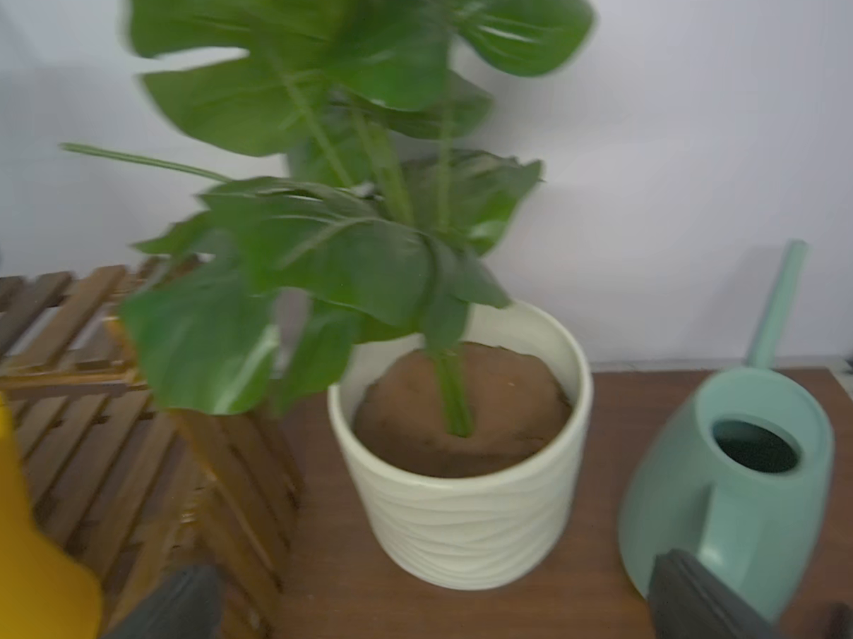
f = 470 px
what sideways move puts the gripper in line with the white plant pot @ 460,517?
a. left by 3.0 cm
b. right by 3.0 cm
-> b
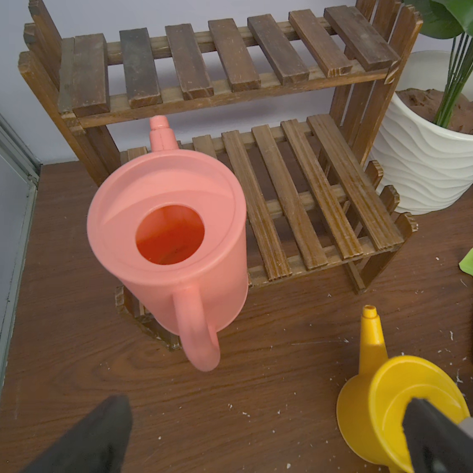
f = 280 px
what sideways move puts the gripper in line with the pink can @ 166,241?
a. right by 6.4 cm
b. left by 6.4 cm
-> b
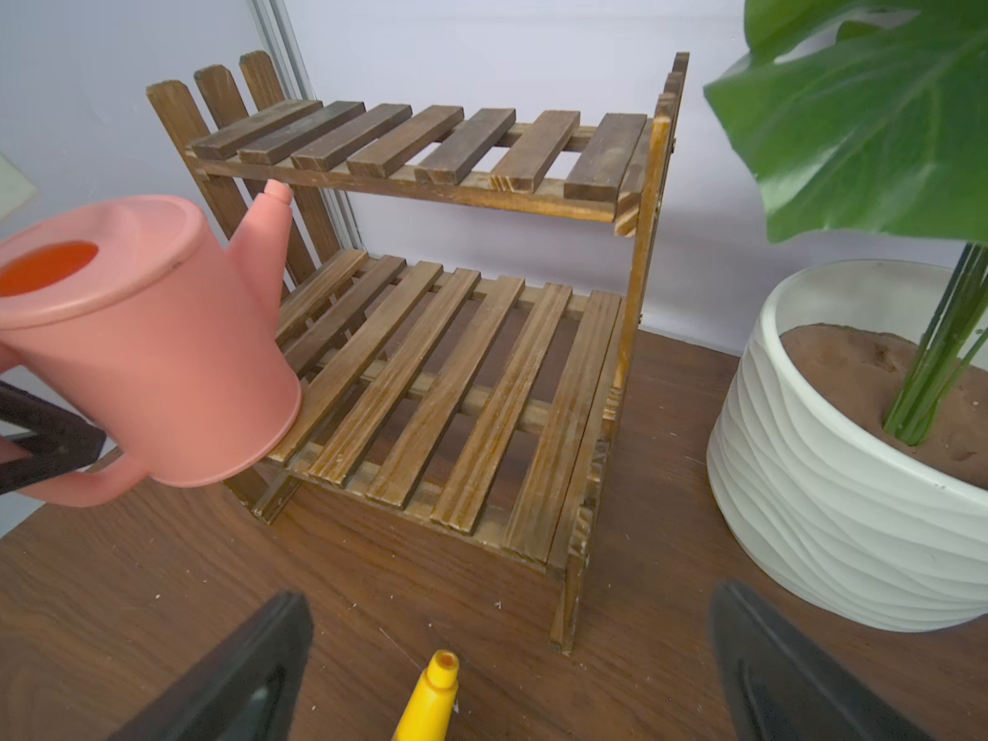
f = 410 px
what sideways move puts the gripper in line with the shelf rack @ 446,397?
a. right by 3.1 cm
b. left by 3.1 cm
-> b
